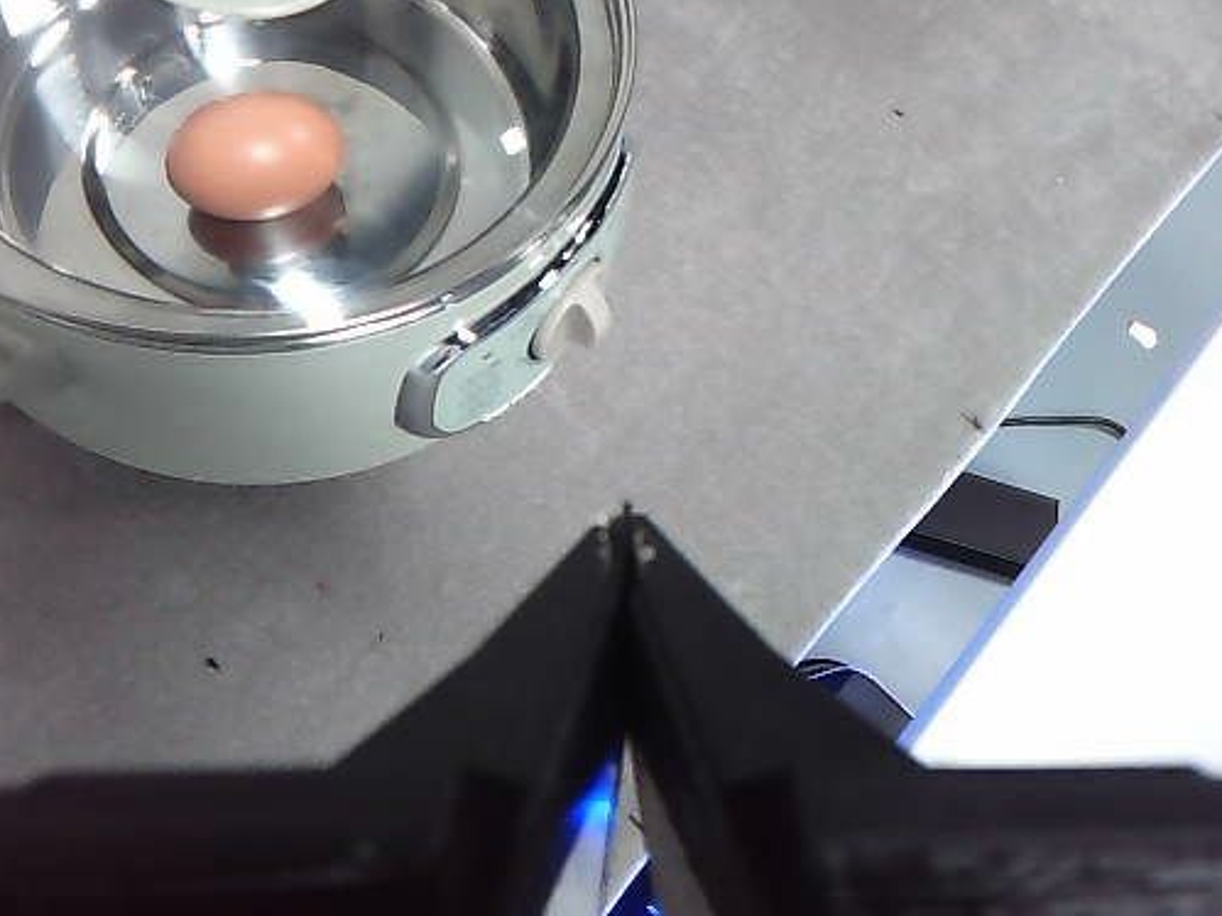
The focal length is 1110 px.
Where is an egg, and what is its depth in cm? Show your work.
Location: (253, 155)
Endpoints: (167, 174), (342, 139)
Size in the image = √((342 − 167)² + (174 − 139)²) = 178 px
Physical size ≈ 6.4 cm
Distance = focal length × physical size / size in the image = 1110 × 6.4 / 178 = 39.9 cm
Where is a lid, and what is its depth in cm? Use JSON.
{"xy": [101, 23], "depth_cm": 39.9}
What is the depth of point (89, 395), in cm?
32.5
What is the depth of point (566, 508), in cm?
43.7
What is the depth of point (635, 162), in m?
0.511
